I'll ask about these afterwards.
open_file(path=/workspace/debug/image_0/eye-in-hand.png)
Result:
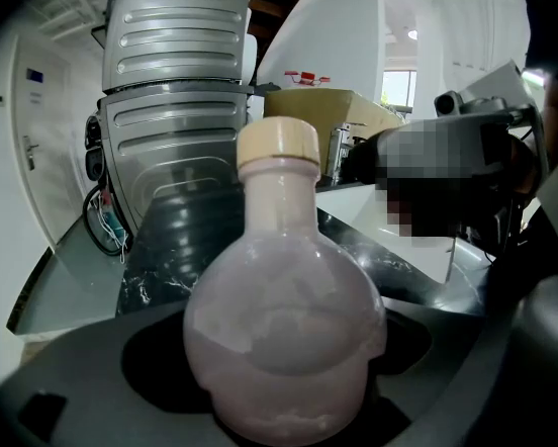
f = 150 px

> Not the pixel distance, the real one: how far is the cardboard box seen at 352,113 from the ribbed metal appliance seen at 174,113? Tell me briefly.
My estimate is 22.3 inches.
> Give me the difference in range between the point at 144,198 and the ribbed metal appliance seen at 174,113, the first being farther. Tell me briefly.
It's 2.8 inches deeper.
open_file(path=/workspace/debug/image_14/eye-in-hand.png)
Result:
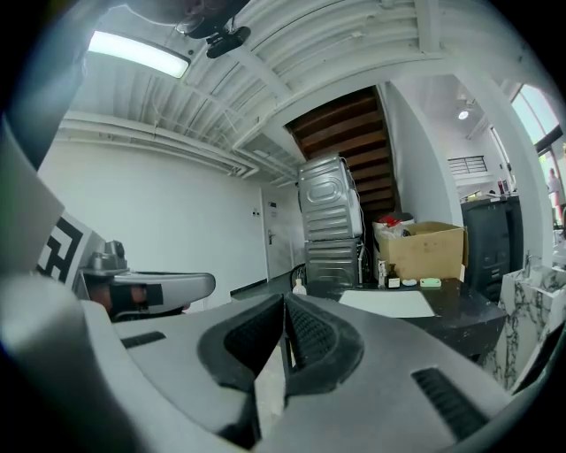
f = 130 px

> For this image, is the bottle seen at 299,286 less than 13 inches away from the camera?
no
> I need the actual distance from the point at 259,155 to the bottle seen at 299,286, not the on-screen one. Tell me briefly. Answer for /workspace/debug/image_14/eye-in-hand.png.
roughly 80.4 inches
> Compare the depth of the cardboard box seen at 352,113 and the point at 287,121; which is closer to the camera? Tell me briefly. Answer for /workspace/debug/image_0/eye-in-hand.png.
That would be the point at 287,121.
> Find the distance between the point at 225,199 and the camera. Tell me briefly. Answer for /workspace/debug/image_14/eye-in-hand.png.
Around 86.6 inches.
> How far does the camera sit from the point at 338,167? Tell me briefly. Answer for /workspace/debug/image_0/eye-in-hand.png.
I'd estimate 17.3 inches.
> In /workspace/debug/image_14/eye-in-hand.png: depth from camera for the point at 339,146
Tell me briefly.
I'd say 66.0 inches.
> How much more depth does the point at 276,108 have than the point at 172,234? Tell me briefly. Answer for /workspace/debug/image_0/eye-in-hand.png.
18.3 inches, approximately.
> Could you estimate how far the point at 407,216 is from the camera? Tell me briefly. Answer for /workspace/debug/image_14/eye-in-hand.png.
It's about 49.1 inches away.
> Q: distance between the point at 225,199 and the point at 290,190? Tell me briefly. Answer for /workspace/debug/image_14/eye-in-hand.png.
Best guess: 83.0 inches.
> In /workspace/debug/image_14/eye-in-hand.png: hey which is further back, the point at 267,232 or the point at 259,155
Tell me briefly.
Farther: the point at 267,232
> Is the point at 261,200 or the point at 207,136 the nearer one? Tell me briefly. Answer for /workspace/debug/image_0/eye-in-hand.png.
The point at 261,200, I think.
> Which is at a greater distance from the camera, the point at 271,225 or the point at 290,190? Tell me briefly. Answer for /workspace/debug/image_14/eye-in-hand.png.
Probably the point at 290,190.
